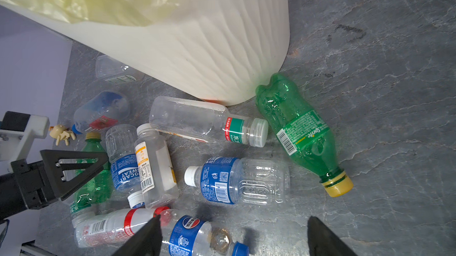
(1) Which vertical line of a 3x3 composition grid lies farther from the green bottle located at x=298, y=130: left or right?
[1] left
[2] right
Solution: 1
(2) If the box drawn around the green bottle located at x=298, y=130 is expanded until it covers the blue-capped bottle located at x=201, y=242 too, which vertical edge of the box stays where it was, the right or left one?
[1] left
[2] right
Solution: 2
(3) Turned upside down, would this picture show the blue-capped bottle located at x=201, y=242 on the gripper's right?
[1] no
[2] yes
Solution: 2
